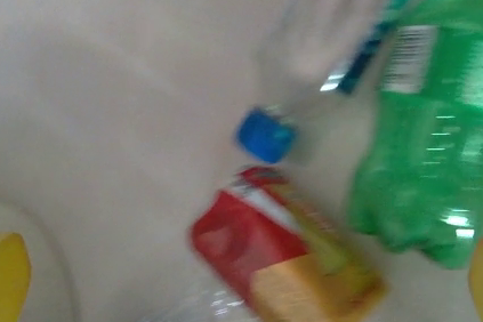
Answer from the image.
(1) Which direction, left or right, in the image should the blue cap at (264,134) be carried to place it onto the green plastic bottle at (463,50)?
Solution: Right
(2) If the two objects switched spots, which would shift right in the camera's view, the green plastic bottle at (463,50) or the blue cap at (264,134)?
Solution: The blue cap
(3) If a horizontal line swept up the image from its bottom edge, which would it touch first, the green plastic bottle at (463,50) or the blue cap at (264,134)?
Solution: The blue cap
